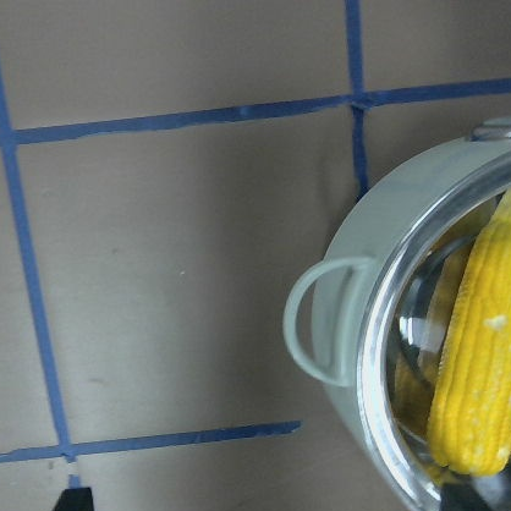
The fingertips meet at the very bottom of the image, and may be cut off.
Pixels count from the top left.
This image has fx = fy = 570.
Query: How far forward must the end effector still travel before its fingertips come level with the corn @ (493,327)? A rough figure will do.
Result: 16 cm
Query: Is the corn @ (493,327) left or right of the gripper, and by how much? A rough figure will do.
Result: 14 cm to the right
